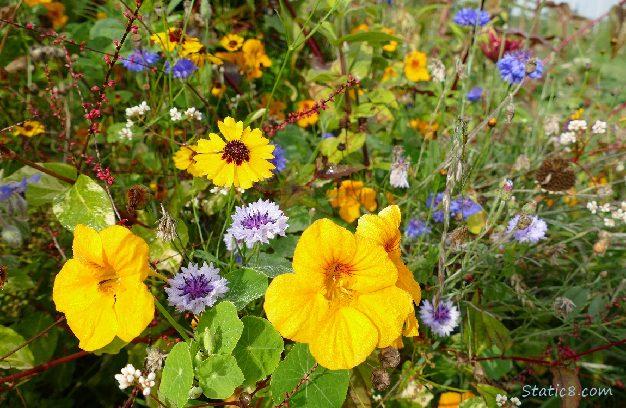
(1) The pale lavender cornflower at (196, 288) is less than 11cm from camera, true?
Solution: No
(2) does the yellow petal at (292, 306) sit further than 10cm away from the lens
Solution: Yes
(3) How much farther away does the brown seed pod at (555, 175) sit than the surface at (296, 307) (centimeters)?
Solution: 17.0
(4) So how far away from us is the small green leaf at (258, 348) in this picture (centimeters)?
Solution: 23.2
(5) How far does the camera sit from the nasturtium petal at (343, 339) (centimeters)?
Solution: 20.4
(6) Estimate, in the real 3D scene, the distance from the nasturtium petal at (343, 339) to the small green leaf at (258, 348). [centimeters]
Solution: 5.0
